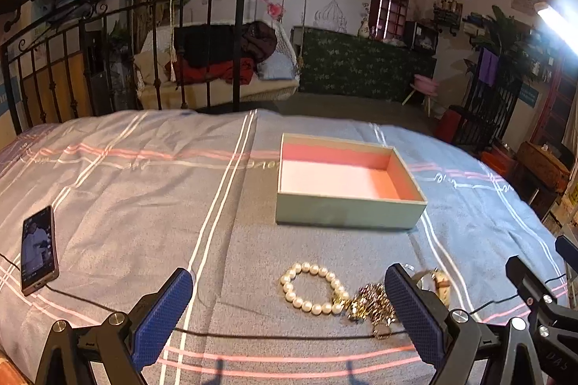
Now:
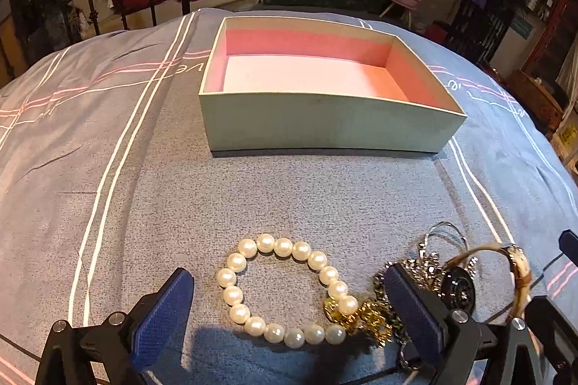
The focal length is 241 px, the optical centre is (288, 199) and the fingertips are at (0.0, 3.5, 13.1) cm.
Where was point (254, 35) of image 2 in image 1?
[301, 148]
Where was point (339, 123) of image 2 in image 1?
[350, 212]
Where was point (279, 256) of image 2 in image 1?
[312, 274]
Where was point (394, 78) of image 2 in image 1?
[391, 178]
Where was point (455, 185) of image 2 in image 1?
[421, 248]
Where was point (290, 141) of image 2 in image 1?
[321, 220]
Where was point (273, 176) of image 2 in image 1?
[310, 237]
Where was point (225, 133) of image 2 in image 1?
[287, 213]
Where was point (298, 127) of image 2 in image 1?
[326, 213]
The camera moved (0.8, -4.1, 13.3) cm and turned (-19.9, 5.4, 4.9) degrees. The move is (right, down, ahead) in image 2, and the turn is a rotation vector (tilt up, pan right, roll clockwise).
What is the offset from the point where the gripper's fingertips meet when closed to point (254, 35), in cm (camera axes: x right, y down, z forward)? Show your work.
In image 1: (301, 148)
Lens distortion: too large to triangulate
Estimated depth ≈ 21.3 cm
Right of the camera ≈ -3.7 cm
Down from the camera ≈ -17.6 cm
From the fingertips = (right, down, depth) - fingertips = (-3.7, -17.6, 21.3) - (0.0, 3.5, 13.1) = (-3.7, -21.1, 8.2) cm
Between the fingers? no
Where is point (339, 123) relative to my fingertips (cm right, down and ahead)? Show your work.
In image 1: (350, 212)
Lens distortion: too large to triangulate
Estimated depth ≈ 15.0 cm
Right of the camera ≈ 3.3 cm
Down from the camera ≈ -5.0 cm
From the fingertips = (right, down, depth) - fingertips = (3.3, -5.0, 15.0) - (0.0, 3.5, 13.1) = (3.3, -8.5, 1.9) cm
Between the fingers? no
